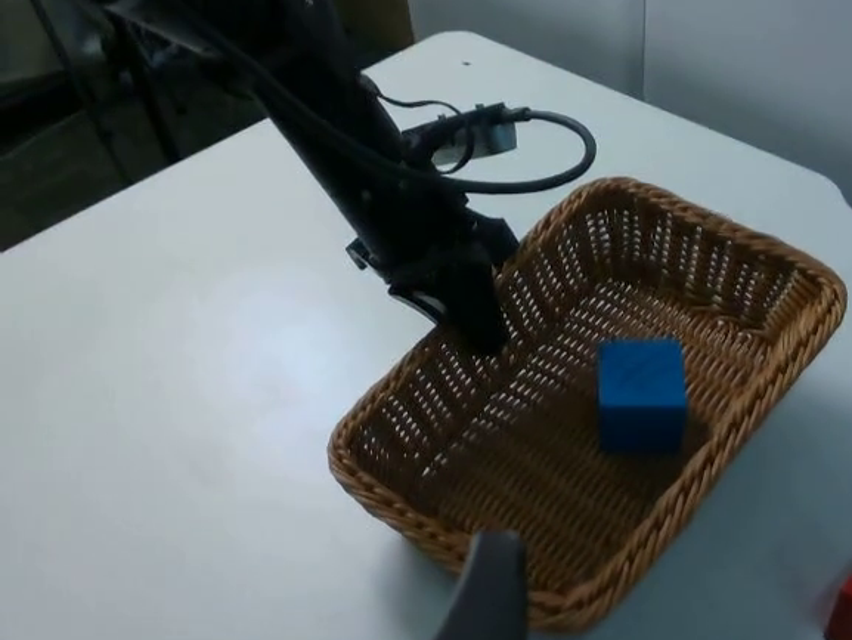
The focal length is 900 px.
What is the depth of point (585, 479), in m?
0.557
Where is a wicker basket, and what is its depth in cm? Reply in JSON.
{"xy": [461, 445], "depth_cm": 58.6}
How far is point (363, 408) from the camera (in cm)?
53.9
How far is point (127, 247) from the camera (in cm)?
79.0
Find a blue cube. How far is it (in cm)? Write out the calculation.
Pixel: (641, 373)
Edge pixels: (642, 340), (642, 453)
Span in the image = 453 - 340 = 113 px
Real span ≈ 7.0 cm
Depth = focal length · real span / span in the image = 900 · 7.0 / 113 = 55.8 cm
